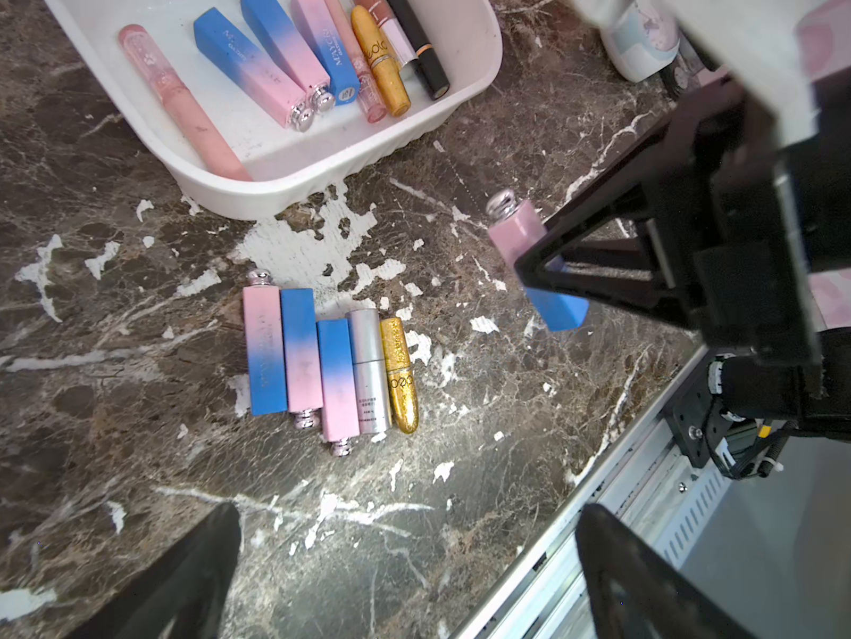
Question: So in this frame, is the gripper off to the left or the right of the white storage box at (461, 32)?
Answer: left

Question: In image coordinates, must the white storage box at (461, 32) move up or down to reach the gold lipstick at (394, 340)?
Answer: down

